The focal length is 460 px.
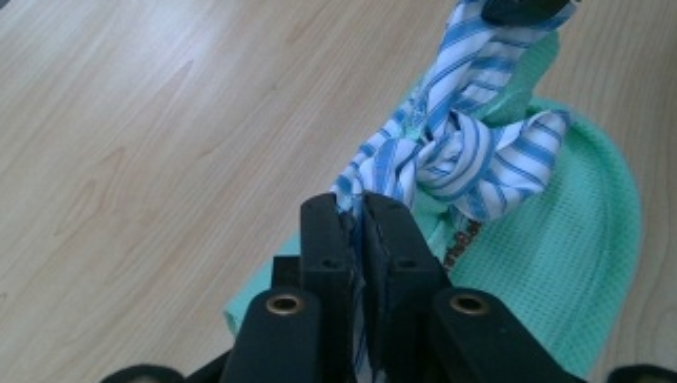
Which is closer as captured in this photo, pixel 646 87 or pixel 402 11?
pixel 646 87

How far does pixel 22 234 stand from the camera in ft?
0.77

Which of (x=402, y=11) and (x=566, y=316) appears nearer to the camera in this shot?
(x=566, y=316)

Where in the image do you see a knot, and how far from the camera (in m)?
(455, 152), 0.120 m

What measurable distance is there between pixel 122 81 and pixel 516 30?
0.24m

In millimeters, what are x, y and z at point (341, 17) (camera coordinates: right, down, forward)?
(1, -107, 286)

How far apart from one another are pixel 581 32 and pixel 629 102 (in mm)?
50

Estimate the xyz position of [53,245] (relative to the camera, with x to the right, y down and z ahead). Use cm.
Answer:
(-15.3, 2.9, 23.0)

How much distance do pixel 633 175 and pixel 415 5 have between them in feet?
0.50

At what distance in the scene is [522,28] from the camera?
0.14 meters

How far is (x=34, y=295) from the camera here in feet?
0.71

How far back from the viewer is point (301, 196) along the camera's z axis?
23.0cm

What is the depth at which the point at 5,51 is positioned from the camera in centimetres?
30.9

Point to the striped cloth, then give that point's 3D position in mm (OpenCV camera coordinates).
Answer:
(383, 179), at (10, -3, 109)

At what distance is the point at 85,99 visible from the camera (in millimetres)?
278

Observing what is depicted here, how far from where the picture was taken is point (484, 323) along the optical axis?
6.7cm

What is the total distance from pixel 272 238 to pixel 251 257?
0.01 metres

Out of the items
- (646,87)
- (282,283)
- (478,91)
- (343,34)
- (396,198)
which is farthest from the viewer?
(343,34)

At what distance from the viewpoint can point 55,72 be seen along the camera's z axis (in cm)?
29.3
